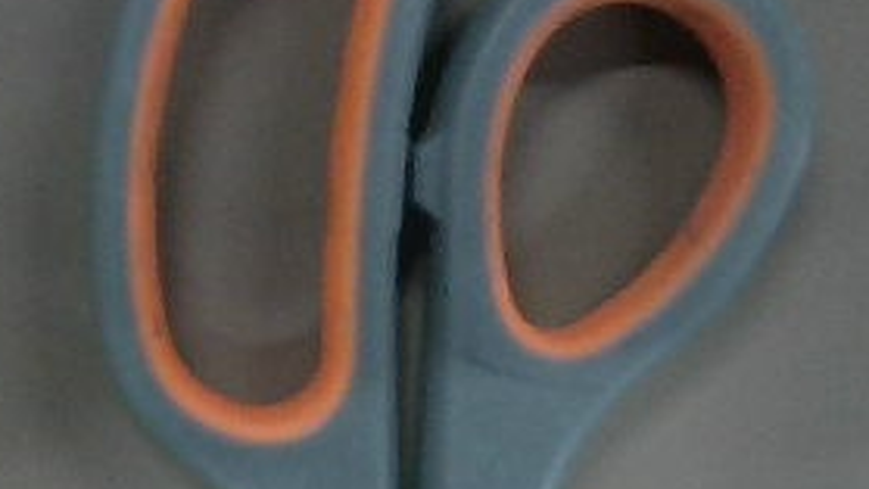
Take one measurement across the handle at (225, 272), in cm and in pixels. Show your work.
True size ~ 3.2 cm
Edge pixels: (97, 265), (392, 283)
Apparent size = sqrt((392 - 97)**2 + (283 - 265)**2) = 296 px
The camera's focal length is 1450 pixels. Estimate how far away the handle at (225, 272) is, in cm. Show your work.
Distance from the camera = focal length * true size / apparent size = 1450 * 3.2 / 296 = 15.7 cm
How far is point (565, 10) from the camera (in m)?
0.158
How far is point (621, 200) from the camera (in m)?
0.169
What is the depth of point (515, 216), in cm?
16.8
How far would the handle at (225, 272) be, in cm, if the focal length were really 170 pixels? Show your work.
Distance from the camera = focal length * true size / apparent size = 170 * 3.2 / 296 = 1.8 cm
